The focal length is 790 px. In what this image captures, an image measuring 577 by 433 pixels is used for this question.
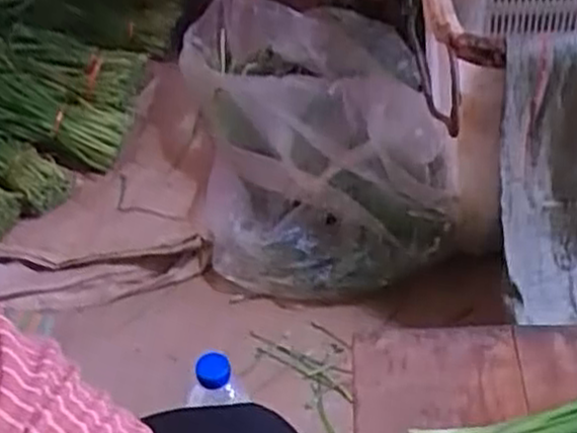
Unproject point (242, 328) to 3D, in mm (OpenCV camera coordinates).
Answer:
(-62, 152, 1070)

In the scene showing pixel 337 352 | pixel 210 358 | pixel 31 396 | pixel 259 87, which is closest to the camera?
pixel 31 396

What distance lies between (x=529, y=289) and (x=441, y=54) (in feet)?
1.060

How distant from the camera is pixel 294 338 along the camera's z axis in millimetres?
1045

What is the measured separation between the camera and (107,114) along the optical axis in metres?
1.278

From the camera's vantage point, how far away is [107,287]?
111.7 centimetres

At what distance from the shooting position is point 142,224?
118.6 centimetres

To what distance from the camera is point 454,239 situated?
3.649ft

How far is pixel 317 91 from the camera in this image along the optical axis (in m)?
1.070

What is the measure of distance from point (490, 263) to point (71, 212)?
0.626 meters

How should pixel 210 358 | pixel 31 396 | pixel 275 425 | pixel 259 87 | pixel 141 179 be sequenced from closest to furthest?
pixel 31 396
pixel 275 425
pixel 210 358
pixel 259 87
pixel 141 179

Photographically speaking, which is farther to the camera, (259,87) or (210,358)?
(259,87)

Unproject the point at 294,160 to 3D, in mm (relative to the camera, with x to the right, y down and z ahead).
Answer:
(8, -79, 1117)

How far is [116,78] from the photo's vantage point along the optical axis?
1.313m

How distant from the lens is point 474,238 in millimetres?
1074

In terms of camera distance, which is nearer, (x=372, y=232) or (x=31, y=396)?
(x=31, y=396)

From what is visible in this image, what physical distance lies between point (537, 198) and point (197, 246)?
0.457m

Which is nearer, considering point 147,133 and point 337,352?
point 337,352

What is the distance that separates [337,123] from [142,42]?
54.6 cm

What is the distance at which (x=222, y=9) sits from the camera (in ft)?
4.614

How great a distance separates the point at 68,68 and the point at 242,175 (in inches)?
14.54

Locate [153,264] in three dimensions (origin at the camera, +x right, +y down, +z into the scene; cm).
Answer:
(-19.0, 6.8, 112.0)

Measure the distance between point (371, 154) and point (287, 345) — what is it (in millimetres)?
273
